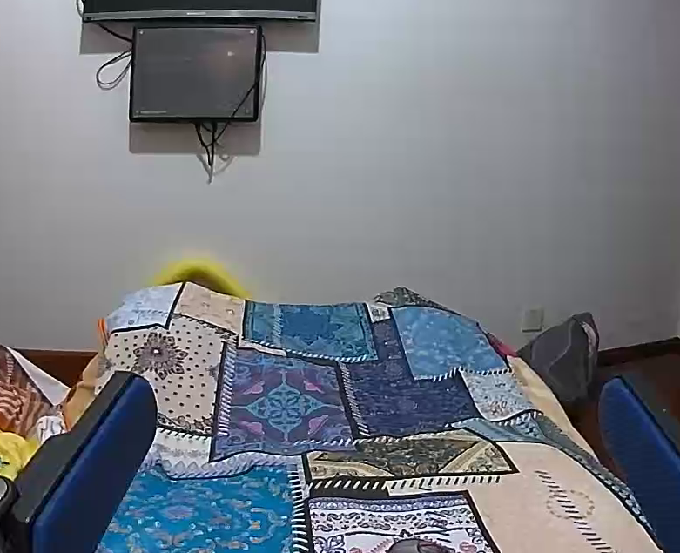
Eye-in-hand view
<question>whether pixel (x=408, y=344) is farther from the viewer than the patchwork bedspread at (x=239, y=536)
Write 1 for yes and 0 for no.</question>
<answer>1</answer>
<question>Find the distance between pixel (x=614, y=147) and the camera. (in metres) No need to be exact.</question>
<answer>Around 1.84 metres.</answer>
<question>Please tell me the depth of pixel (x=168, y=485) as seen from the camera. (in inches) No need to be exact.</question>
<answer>Approximately 23 inches.</answer>
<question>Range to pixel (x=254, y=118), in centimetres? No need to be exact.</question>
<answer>Close to 153 centimetres.</answer>
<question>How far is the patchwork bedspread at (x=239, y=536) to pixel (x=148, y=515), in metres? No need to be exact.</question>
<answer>The distance is about 0.09 metres.</answer>
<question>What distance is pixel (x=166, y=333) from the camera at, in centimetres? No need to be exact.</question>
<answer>86 centimetres.</answer>
